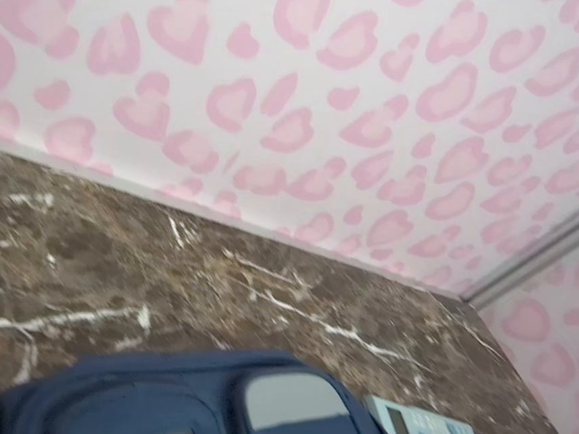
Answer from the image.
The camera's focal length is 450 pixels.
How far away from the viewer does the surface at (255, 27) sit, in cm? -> 46.4 cm.
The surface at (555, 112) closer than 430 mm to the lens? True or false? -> False.
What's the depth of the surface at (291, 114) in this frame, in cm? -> 55.4 cm.
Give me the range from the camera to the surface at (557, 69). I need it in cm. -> 65.8 cm.
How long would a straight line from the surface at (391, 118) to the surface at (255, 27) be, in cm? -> 22.5 cm.
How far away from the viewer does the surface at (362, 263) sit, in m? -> 0.743 m.
